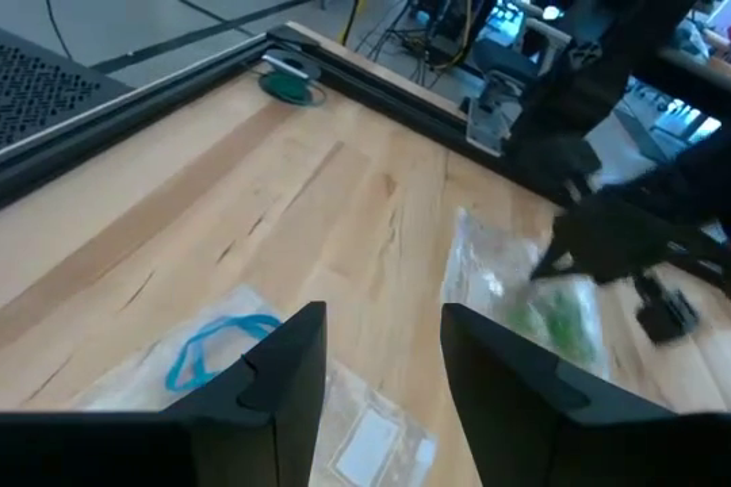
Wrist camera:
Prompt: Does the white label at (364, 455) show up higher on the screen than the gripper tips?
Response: No

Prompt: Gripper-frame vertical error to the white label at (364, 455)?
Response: 0.133 m down

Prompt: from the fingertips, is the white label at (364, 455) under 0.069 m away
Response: No

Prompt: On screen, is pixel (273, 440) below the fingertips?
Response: Yes

